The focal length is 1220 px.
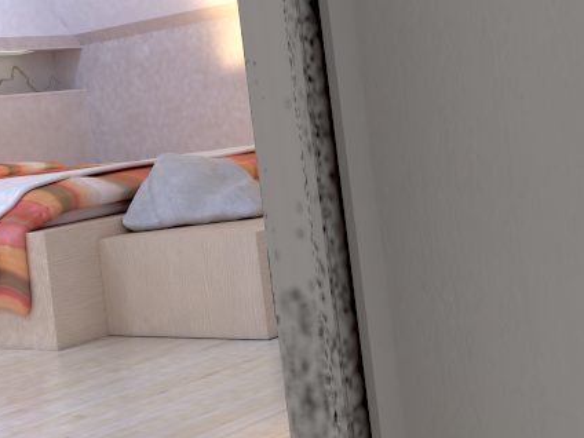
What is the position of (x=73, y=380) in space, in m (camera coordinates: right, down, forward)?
(-0.57, 0.42, 3.20)

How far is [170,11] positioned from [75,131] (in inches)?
43.3

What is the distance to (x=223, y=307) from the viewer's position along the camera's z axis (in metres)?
3.54

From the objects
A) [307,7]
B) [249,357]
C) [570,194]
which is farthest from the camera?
[249,357]

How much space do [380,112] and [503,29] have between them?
195 millimetres

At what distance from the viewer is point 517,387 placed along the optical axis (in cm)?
145

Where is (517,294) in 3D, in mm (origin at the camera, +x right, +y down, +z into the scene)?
(259, 85, 1434)

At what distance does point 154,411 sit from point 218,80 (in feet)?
15.2

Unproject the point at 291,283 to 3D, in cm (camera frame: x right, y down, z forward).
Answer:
(0, 7, 141)

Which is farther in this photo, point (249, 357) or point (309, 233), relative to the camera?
point (249, 357)

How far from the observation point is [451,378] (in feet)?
4.94

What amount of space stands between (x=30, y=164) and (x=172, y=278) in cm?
266

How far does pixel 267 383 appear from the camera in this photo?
2.90 metres

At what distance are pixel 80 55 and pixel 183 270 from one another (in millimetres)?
4571

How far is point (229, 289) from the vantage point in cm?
352

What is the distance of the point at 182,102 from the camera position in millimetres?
7409

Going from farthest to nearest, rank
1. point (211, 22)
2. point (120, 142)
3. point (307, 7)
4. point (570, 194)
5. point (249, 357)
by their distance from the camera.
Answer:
1. point (120, 142)
2. point (211, 22)
3. point (249, 357)
4. point (307, 7)
5. point (570, 194)

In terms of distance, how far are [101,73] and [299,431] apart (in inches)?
260

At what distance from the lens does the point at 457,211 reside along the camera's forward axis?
147 cm

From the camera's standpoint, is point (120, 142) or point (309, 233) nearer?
point (309, 233)

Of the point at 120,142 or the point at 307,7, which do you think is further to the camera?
the point at 120,142

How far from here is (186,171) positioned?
13.3 feet

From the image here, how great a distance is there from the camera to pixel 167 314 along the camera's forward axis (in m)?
3.69
